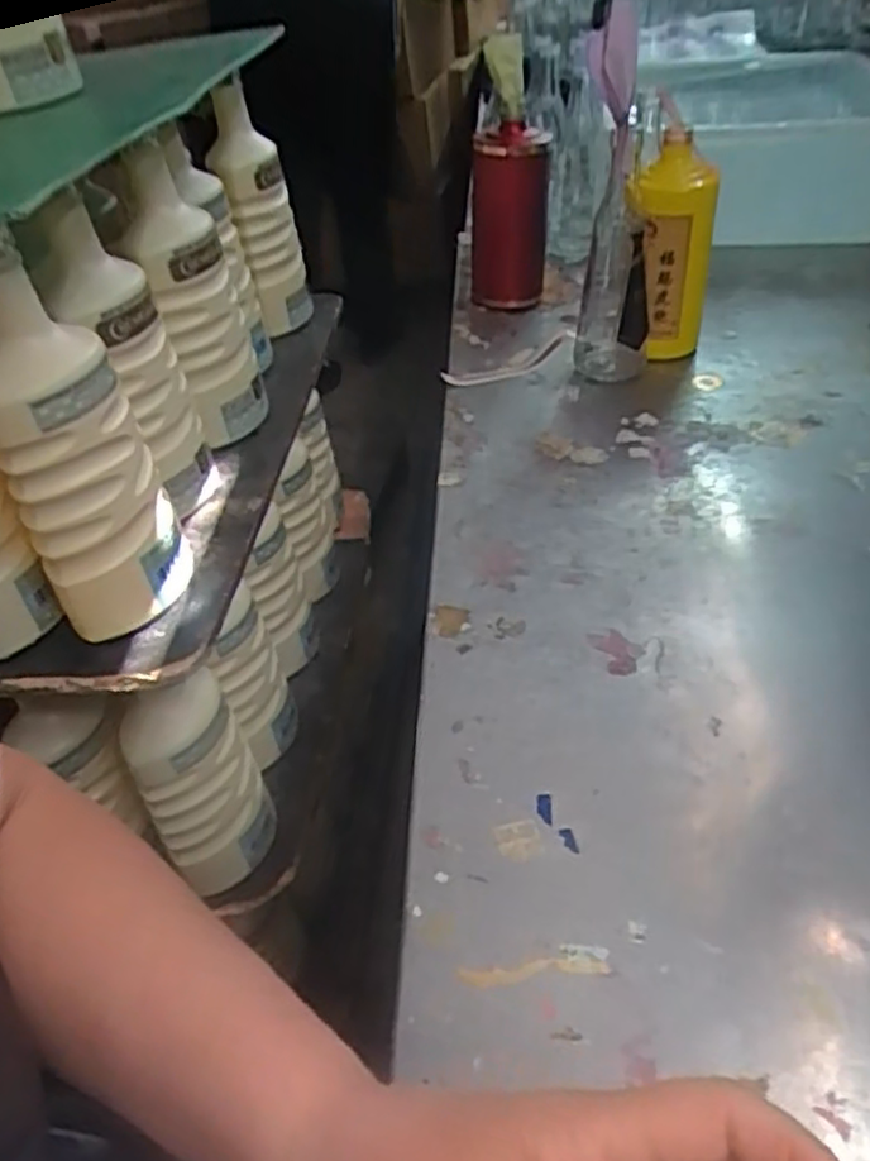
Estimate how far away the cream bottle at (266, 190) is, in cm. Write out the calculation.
Edge pixels: (214, 88), (302, 328)
Actual size ≈ 23.3 cm
Size in the image = √((302 − 214)² + (328 − 88)²) = 256 px
Focal length ≈ 860 px
Distance = focal length × actual size / size in the image = 860 × 23.3 / 256 = 78.3 cm
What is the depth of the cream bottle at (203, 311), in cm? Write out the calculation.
Edge pixels: (129, 146), (257, 429)
Actual size ≈ 23.6 cm
Size in the image = √((257 − 129)² + (429 − 146)²) = 311 px
Distance = focal length × actual size / size in the image = 860 × 23.6 / 311 = 65.3 cm
